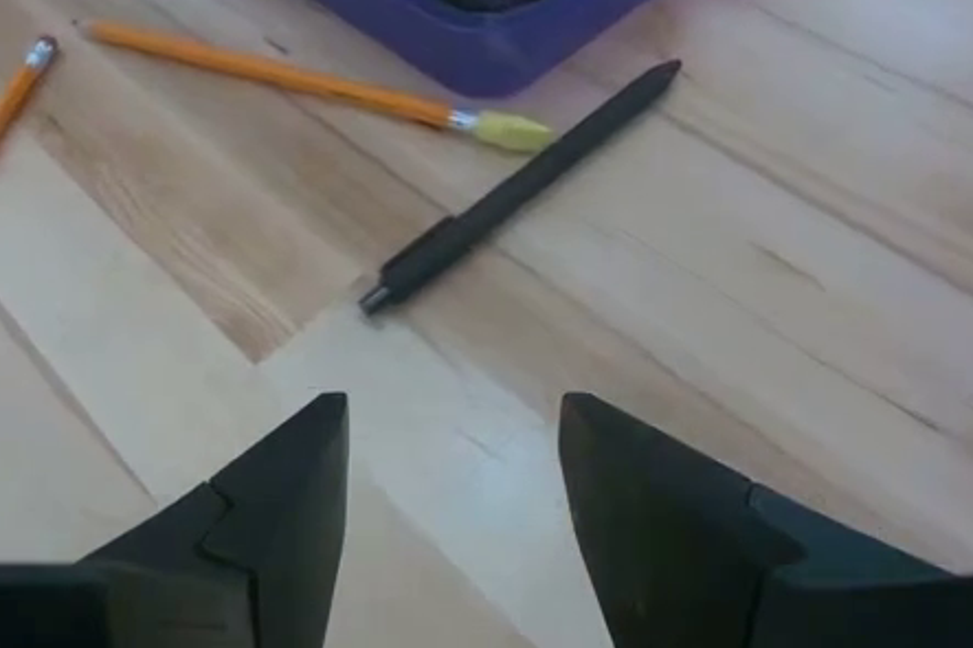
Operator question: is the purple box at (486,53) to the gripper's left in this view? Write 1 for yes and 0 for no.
0
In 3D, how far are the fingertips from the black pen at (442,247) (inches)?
about 4.4 in
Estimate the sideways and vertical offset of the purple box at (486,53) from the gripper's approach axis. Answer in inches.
right by 0.8 in / up by 1.9 in
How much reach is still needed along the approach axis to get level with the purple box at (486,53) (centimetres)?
about 15.1 cm
